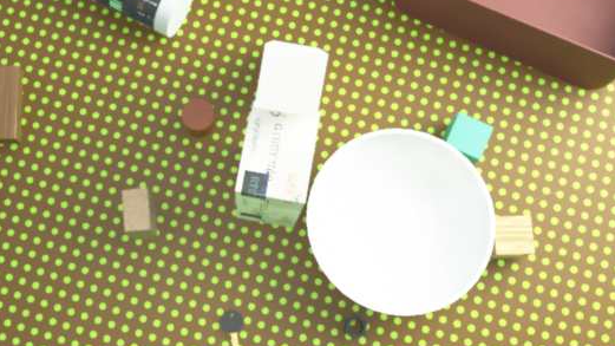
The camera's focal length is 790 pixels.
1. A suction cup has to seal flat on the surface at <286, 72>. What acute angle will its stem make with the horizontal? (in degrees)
68°.
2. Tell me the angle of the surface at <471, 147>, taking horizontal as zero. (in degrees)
1°.
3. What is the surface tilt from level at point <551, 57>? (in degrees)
90°.
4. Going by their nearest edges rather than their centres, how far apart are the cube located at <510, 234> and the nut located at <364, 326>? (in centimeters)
13.2 centimetres.
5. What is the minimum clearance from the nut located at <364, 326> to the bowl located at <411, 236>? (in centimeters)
2.3 centimetres.
